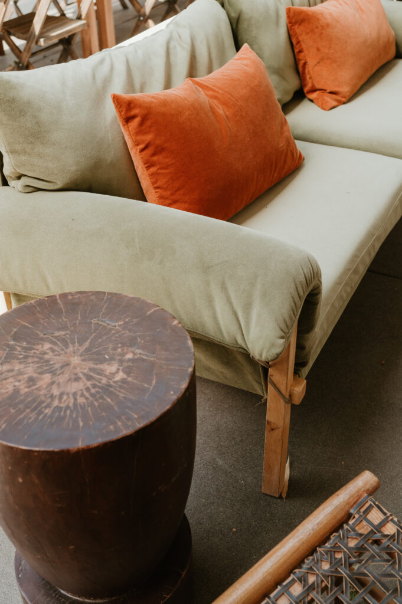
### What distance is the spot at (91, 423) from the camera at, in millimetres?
1701 millimetres

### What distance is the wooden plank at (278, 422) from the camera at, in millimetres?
2231 millimetres

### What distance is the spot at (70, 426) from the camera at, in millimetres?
1695 millimetres

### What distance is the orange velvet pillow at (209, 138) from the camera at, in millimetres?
2417 millimetres

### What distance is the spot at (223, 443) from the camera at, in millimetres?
2513 millimetres

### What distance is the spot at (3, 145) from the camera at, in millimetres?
2251 millimetres

